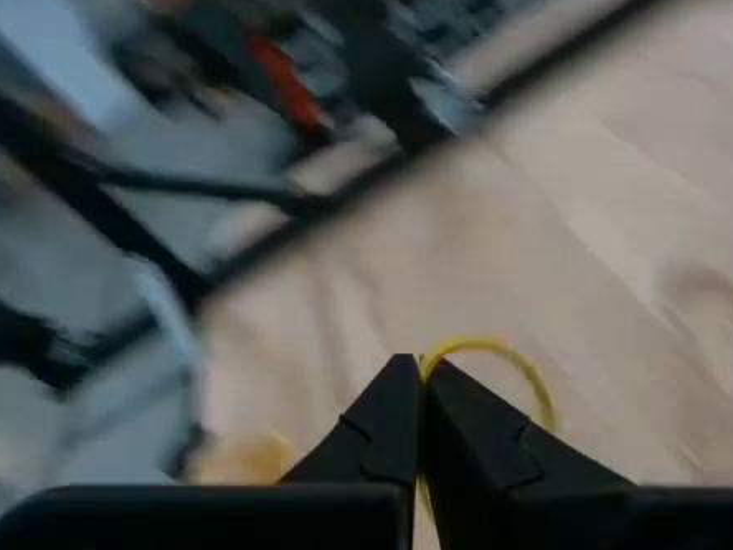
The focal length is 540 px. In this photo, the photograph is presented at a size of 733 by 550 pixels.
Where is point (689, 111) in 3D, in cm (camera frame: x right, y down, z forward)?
(28.6, -14.5, 47.4)

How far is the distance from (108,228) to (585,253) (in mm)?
516

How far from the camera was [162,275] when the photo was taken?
65.8cm

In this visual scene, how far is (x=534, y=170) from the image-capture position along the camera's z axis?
21.00 inches

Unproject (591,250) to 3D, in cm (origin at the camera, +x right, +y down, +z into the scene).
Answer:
(18.1, -2.0, 43.0)

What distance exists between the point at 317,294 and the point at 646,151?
349 millimetres

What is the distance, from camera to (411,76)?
0.609 m

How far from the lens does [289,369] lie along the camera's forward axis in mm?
532

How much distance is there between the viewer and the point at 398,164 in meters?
0.660

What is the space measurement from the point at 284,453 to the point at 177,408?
0.265 m

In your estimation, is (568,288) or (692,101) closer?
(568,288)

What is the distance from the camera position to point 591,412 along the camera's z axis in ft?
1.125

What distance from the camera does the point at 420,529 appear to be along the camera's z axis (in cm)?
35.1

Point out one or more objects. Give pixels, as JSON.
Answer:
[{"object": "yellow rubber band", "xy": [499, 350]}]

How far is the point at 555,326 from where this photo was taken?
0.401m

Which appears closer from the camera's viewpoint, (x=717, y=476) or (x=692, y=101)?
(x=717, y=476)

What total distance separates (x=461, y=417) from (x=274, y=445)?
12.72 inches

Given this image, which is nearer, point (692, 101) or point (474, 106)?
point (692, 101)
